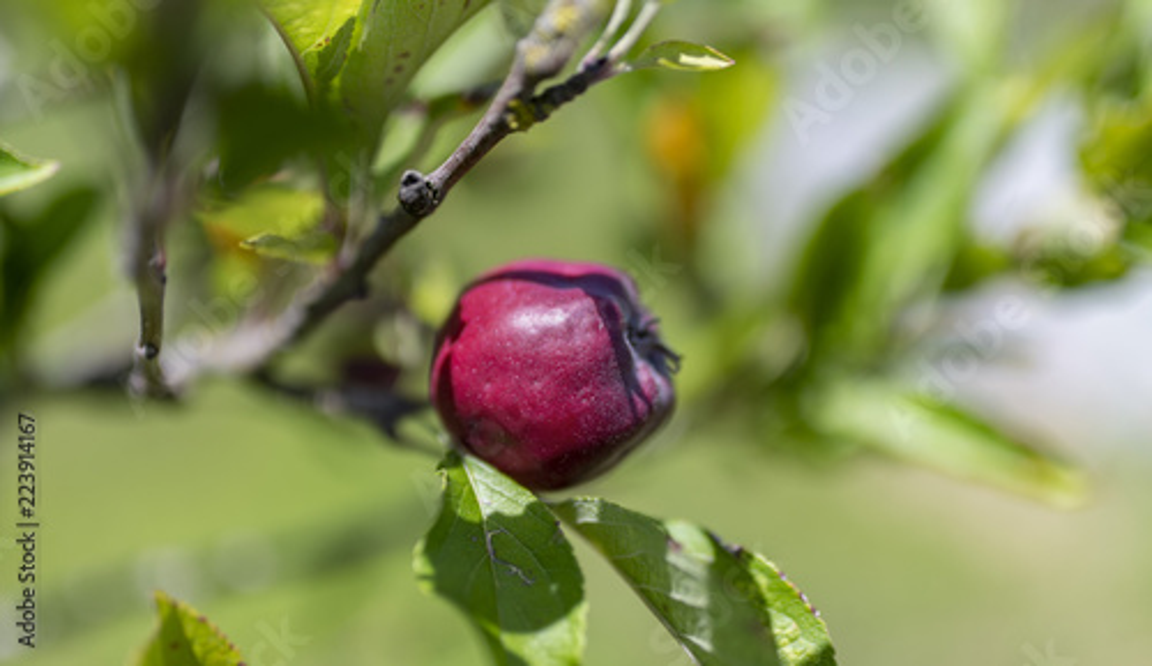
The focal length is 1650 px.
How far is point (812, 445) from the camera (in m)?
0.490
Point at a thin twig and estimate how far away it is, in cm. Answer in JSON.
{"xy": [150, 282], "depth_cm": 30.7}
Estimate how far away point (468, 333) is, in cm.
34.1
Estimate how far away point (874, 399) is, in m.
0.478
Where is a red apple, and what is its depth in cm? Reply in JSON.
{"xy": [551, 372], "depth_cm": 33.2}
